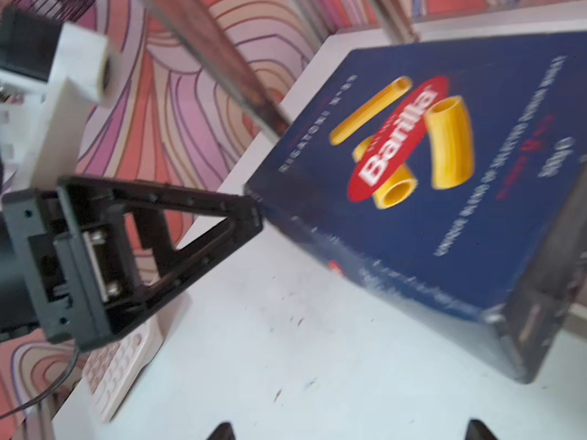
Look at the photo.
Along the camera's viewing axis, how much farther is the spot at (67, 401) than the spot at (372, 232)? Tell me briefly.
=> 37.2 cm more distance.
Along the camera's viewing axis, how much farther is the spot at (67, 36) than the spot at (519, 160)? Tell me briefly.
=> 5.3 cm more distance.
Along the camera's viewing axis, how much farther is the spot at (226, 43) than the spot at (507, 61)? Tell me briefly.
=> 9.5 cm more distance.
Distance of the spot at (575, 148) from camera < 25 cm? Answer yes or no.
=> Yes.
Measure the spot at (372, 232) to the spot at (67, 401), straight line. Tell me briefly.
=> approx 55.5 cm
